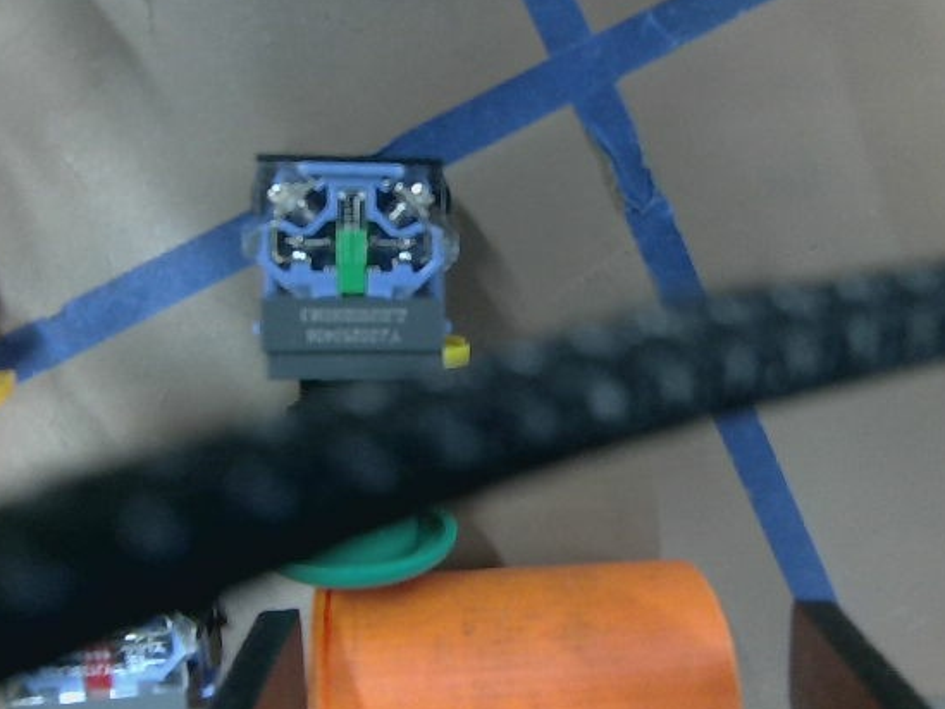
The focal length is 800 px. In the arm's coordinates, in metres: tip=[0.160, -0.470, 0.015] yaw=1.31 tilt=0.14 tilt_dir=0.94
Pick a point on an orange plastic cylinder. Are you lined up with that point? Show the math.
Orange plastic cylinder: pixel (605, 653)
Going straight down, the gripper lands at: (540, 623)
Offset right in the image ≈ 0.011 m
Offset up in the image ≈ -0.003 m
Image right, in the arm's axes = (cos(yaw), sin(yaw)) = (cos(1.31), sin(1.31)) = (0.258, 0.966)
Image up, in the arm's axes = (-sin(yaw), cos(yaw)) = (-0.966, 0.258)
Move = offset right × image right + offset up × image up = 0.011 × (0.258, 0.966) + (-0.003) × (-0.966, 0.258) = (0.006, 0.010) m
Goal = tip + move = (0.160, -0.470) + (0.006, 0.010) = (0.166, -0.460) m
Length of the move = √(0.006² + 0.010²) = 0.012 m
Lined up (within 0.02 m)? 0.012 < 0.02, so yes
